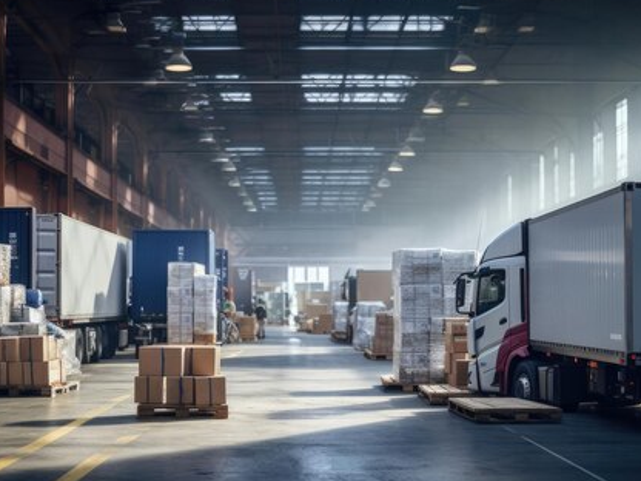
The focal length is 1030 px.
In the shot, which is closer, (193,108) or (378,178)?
(193,108)

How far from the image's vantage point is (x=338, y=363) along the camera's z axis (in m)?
27.0

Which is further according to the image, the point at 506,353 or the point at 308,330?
the point at 308,330

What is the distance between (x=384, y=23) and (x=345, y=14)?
2157mm

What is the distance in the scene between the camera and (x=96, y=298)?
27.3 m

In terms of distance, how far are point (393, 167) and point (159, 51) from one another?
59.0 ft

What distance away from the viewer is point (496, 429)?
1270 centimetres

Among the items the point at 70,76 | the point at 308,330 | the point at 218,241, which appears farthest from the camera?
the point at 218,241

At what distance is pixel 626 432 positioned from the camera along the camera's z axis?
40.9 feet

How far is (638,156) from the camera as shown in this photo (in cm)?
3347

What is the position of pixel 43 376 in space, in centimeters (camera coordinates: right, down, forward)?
(-467, 230, 1736)

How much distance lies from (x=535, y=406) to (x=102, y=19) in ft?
52.1

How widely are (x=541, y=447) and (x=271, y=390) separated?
26.3 feet

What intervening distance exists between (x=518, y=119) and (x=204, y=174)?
76.3 feet

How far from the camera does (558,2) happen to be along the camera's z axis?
27949 mm

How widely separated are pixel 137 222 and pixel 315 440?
3823 centimetres

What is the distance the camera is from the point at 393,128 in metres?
45.6

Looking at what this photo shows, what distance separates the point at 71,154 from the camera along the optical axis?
33.5 m

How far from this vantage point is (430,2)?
26.9 metres

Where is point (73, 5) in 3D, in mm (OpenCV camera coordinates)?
(-6947, -6600, 28982)

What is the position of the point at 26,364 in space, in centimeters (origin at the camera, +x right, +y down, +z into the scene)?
(-497, 210, 1742)

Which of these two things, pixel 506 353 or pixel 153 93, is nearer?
pixel 506 353

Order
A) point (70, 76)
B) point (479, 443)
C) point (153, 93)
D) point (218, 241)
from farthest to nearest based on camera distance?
point (218, 241) → point (153, 93) → point (70, 76) → point (479, 443)
